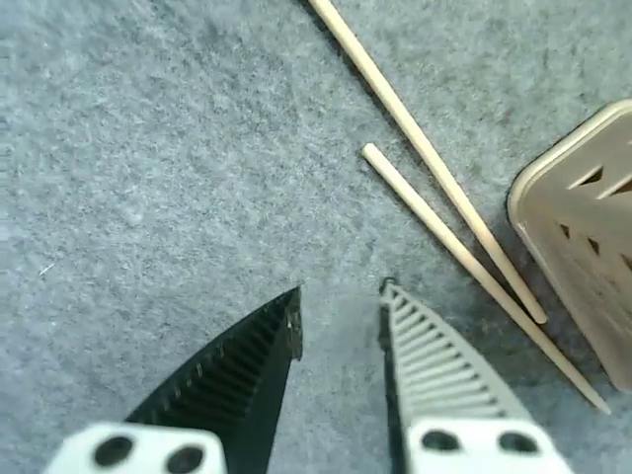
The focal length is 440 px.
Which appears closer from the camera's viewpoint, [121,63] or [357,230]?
[121,63]

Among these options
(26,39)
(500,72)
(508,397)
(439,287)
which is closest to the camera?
(508,397)

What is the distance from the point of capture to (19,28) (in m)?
0.153

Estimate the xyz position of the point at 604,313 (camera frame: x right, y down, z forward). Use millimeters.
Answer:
(125, 33, 193)

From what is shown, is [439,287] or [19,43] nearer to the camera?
[19,43]

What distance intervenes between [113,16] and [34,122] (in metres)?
0.048

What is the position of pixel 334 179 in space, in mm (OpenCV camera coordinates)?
(8, -23, 181)

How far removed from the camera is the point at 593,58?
7.11 inches

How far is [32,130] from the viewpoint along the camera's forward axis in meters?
0.163

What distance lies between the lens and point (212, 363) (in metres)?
0.100

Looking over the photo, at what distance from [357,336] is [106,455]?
14.0cm

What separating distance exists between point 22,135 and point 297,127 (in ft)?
0.331

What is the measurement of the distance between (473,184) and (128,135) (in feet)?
0.458

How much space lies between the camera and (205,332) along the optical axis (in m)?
0.193

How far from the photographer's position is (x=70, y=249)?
17.6 centimetres

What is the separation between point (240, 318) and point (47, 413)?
0.310 ft

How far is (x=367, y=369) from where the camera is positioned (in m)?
0.208

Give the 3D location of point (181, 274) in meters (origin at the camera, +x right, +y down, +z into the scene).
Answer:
(-0.055, 0.016, 0.184)

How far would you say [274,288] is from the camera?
19.1 centimetres

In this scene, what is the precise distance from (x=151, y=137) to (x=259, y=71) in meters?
0.047

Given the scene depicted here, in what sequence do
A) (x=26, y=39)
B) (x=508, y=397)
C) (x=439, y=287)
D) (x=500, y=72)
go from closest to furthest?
(x=508, y=397), (x=26, y=39), (x=500, y=72), (x=439, y=287)

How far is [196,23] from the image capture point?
0.523 feet

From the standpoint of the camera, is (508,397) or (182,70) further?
(182,70)
